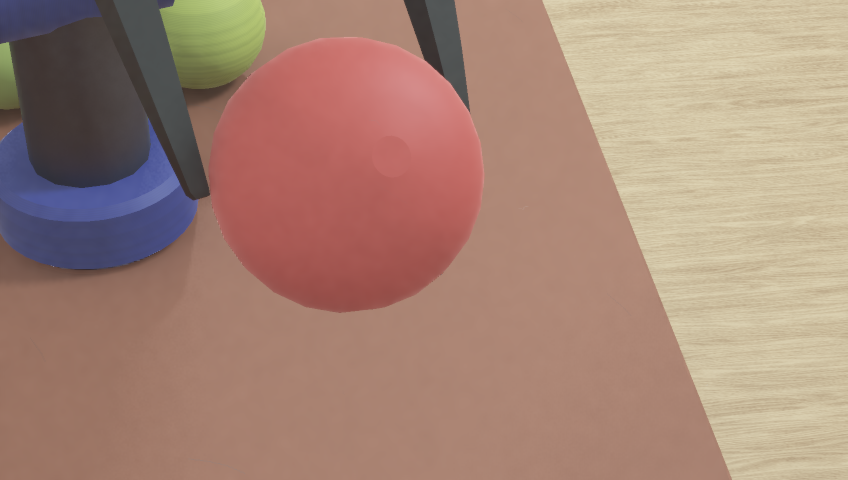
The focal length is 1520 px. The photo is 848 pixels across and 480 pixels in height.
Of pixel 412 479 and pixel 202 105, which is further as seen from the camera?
pixel 202 105

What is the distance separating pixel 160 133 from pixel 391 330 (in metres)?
0.300

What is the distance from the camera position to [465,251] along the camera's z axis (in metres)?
0.706

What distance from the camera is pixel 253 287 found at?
683 mm

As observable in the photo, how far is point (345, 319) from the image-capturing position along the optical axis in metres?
0.667

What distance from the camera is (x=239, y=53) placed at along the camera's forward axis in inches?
30.71

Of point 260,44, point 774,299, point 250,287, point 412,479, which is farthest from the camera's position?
point 774,299

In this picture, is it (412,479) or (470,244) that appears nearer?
(412,479)

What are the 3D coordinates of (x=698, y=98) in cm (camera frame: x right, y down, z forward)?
(37.4, -19.3, 207.1)

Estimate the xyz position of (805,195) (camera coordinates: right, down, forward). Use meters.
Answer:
(0.478, -0.056, 1.904)

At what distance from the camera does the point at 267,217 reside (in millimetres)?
358

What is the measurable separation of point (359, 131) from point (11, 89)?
1.462 feet

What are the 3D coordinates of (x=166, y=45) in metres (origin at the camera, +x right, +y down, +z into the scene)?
(-0.063, -0.047, 0.370)

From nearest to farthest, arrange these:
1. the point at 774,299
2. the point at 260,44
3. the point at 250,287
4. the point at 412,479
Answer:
the point at 412,479
the point at 250,287
the point at 260,44
the point at 774,299

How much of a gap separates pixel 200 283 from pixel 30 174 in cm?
9.2

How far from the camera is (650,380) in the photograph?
641 mm

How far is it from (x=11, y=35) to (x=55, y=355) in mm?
135

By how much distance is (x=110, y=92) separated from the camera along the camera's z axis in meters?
0.657

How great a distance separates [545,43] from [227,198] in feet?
1.670

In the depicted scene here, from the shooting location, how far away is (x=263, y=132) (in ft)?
1.174

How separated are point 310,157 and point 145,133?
1.158 feet

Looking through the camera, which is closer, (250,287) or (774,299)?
(250,287)

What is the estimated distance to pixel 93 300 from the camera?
674 mm
